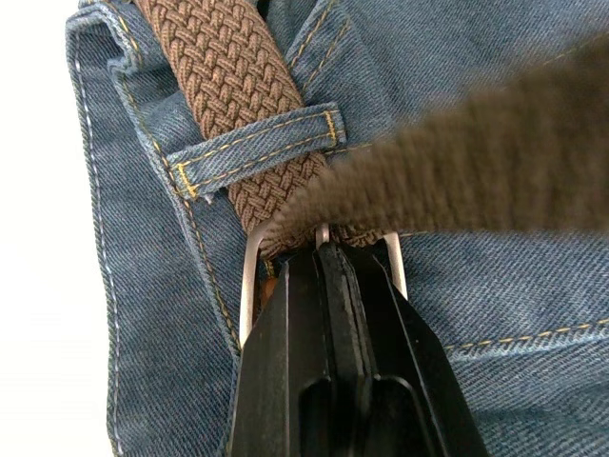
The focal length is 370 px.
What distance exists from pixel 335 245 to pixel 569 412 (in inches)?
2.60

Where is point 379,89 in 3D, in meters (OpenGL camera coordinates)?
(0.023, 0.042, -0.116)

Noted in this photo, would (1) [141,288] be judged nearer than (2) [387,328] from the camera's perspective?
No

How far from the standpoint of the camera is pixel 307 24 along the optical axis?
114 millimetres

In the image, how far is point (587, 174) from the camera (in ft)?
0.268

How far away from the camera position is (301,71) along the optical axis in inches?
4.57

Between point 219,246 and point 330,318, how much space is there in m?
0.052

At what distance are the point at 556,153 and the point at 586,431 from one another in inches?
2.41

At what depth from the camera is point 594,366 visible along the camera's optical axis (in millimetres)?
83

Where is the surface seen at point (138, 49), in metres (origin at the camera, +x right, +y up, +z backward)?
(-0.051, 0.054, -0.114)

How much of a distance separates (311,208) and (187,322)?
0.158ft

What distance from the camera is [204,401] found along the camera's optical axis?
9.3cm

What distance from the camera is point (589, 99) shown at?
0.086 meters

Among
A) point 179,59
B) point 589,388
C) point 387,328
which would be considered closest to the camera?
point 387,328

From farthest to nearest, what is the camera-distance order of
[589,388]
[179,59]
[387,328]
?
1. [179,59]
2. [589,388]
3. [387,328]

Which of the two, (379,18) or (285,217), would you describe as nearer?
(285,217)

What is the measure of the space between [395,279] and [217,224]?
0.051 m

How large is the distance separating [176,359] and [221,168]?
0.052 metres

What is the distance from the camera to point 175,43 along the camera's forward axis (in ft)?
0.349

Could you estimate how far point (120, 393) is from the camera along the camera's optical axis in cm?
9.5

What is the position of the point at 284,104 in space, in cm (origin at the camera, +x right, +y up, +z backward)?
(-0.6, 3.4, -10.7)

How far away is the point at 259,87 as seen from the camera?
0.107 m

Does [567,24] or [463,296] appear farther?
[567,24]
